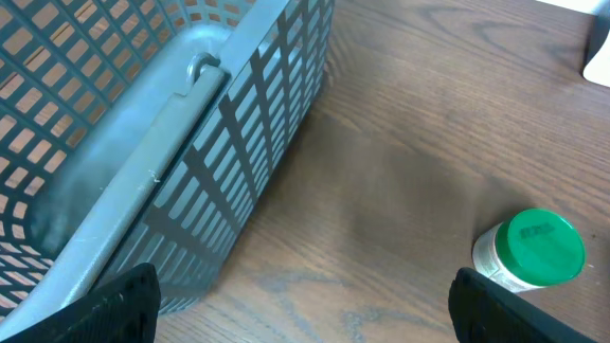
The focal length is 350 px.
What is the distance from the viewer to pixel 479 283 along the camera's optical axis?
8.2 centimetres

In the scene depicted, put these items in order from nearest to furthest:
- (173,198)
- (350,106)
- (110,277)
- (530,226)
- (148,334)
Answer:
(148,334) < (110,277) < (173,198) < (530,226) < (350,106)

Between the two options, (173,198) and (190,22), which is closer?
(173,198)

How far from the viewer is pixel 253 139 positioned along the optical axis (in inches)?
10.25

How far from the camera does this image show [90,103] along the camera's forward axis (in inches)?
16.38

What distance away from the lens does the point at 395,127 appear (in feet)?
1.477

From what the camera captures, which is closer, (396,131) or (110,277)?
(110,277)

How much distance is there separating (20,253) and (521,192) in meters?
0.549

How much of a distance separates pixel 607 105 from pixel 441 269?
0.325m

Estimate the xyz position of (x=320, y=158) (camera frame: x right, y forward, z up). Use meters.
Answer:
(0.019, 0.437, 0.017)

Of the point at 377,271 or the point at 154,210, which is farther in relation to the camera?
the point at 377,271

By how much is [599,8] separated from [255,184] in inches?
22.54

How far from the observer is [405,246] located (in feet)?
1.272

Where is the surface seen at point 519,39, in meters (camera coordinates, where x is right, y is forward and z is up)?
(0.317, 0.500, 0.195)

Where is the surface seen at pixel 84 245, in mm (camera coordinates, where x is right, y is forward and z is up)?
(-79, 123, -26)

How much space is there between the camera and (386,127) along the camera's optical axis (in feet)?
1.480

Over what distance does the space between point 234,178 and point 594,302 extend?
0.389m

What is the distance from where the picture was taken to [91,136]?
0.429m

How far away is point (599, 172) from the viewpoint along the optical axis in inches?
16.19

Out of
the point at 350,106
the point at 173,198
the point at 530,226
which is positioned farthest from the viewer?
the point at 350,106

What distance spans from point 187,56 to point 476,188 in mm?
427

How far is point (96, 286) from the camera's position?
0.129m

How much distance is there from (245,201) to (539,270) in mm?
266
